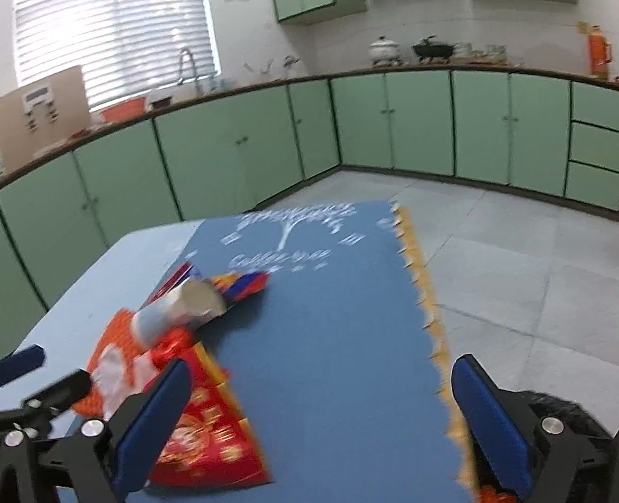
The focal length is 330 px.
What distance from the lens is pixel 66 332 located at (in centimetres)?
34.2

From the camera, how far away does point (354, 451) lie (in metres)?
0.180

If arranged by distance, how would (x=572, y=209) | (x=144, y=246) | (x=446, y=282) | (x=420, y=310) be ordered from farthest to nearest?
(x=572, y=209), (x=446, y=282), (x=144, y=246), (x=420, y=310)

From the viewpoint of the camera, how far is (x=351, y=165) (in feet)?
8.100

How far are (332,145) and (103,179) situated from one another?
1.681m

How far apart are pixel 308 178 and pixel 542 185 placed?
61.91 inches

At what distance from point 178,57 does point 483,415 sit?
2454 millimetres

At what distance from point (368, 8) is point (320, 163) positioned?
4.865 feet

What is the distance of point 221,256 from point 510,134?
70.92 inches

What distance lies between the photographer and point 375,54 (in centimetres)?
203.1

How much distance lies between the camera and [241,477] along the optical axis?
0.160 m

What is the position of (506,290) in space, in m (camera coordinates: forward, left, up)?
(0.998, -0.704, -0.134)

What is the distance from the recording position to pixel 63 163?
1.102 m

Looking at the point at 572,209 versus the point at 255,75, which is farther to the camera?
the point at 255,75

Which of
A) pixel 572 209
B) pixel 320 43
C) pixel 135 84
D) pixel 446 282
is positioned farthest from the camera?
pixel 320 43

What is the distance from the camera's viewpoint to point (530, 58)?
1.544 metres

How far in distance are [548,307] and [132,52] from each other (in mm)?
2577

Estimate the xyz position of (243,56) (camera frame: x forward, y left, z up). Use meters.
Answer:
(2.195, 0.533, 1.548)

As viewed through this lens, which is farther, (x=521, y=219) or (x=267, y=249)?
(x=521, y=219)

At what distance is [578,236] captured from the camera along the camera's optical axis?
1181 millimetres

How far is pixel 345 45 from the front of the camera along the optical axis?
2.478m

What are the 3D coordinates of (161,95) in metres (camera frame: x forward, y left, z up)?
(1.430, 0.777, 0.822)

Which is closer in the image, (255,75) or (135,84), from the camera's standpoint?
(135,84)
